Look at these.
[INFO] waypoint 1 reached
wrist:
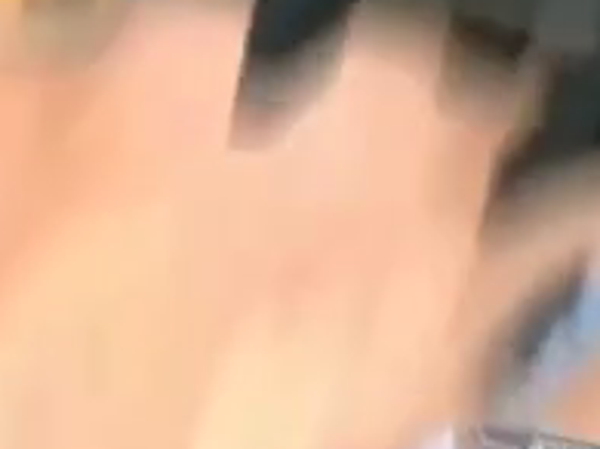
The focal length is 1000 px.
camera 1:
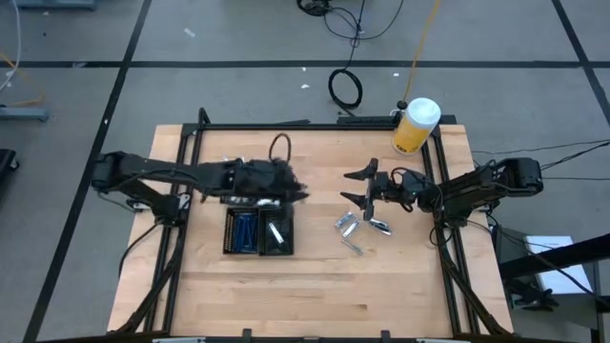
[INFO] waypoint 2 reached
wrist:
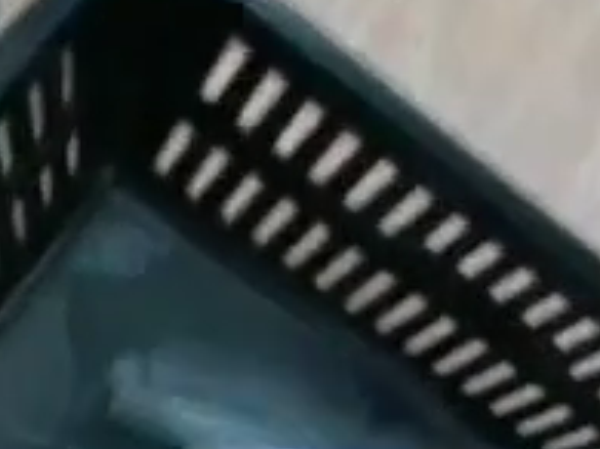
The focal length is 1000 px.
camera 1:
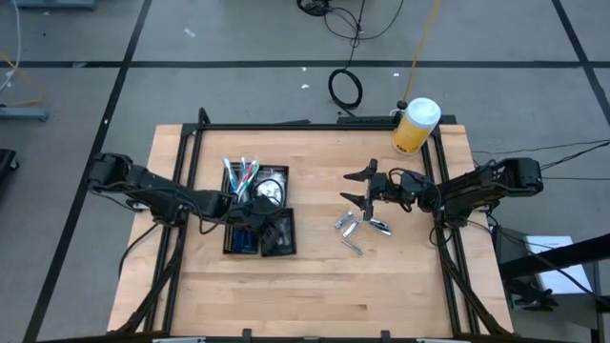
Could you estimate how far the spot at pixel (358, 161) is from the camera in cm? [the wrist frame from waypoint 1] Approximately 49.0 cm
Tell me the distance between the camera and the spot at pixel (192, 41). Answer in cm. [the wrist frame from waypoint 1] Approximately 54.7 cm
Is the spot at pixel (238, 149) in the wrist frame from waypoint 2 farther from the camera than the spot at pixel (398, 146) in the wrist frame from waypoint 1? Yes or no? No
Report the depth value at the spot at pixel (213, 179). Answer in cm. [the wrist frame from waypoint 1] Approximately 47.4 cm
